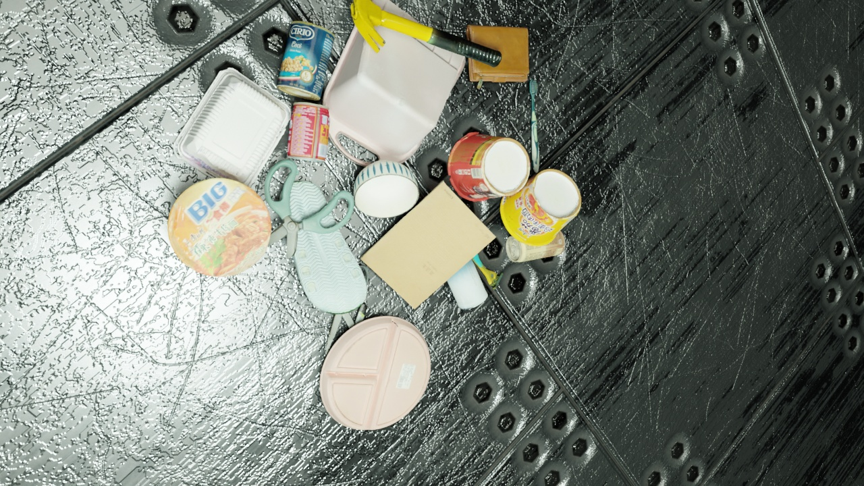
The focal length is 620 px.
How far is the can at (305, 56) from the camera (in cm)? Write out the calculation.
Edges: (313, 24), (296, 96)
Real size ≈ 12.5 cm
Apparent size = √((313 − 296)² + (96 − 24)²) = 74 px
Depth = focal length × real size / apparent size = 620 × 12.5 / 74 = 104.7 cm
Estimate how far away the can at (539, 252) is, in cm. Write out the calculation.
Edges: (505, 250), (565, 244)
Real size ≈ 12.6 cm
Apparent size = √((565 − 505)² + (250 − 244)²) = 60 px
Depth = focal length × real size / apparent size = 620 × 12.6 / 60 = 130.2 cm
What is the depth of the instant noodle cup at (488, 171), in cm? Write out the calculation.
Edges: (447, 166), (530, 166)
Real size ≈ 16.1 cm
Apparent size = 530 − 447 = 83 px
Depth = focal length × real size / apparent size = 620 × 16.1 / 83 = 120.3 cm
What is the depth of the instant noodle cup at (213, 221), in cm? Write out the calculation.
Edges: (167, 227), (271, 227)
Real size ≈ 16.6 cm
Apparent size = 271 − 167 = 104 px
Depth = focal length × real size / apparent size = 620 × 16.6 / 104 = 99.0 cm
